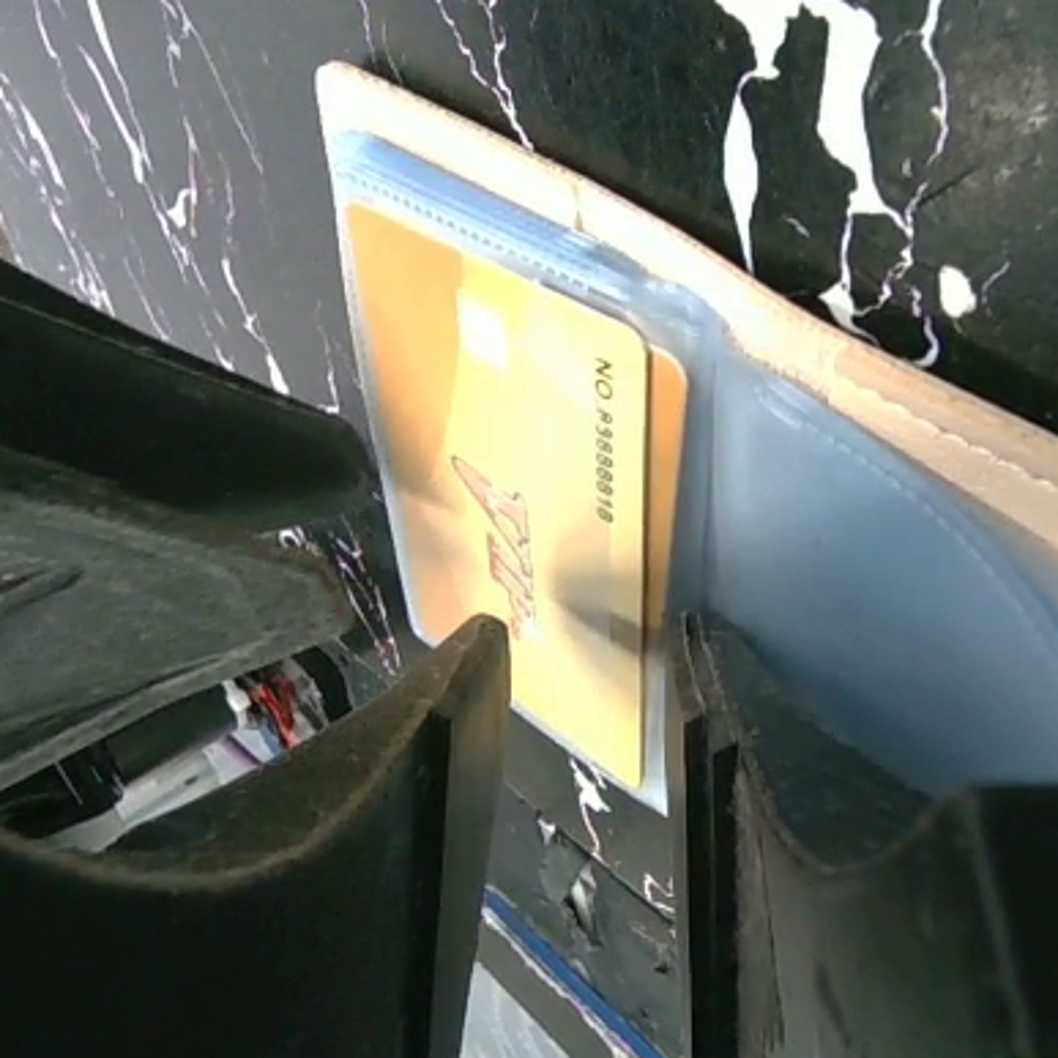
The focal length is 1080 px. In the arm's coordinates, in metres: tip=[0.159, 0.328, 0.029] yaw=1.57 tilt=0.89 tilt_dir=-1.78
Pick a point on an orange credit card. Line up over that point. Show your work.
Orange credit card: at (512, 395)
Going straight down, the gripper lands at: (610, 619)
Offset right in the picture ≈ -0.018 m
Offset up in the picture ≈ 0.029 m
Picture right, in the arm's axes = (cos(yaw), sin(yaw)) = (cos(1.57), sin(1.57)) = (0.001, 1.000)
Picture up, in the arm's axes = (-sin(yaw), cos(yaw)) = (-1.000, 0.001)
Move = offset right · picture right + offset up · picture up = -0.018 · (0.001, 1.000) + 0.029 · (-1.000, 0.001) = (-0.029, -0.018) m
Target = tip + move = (0.159, 0.328) + (-0.029, -0.018) = (0.130, 0.310) m
Length of the move = √((-0.029)² + (-0.018)²) = 0.034 m
Already lined up (within 0.02 m)? 0.034 ≥ 0.02, so no
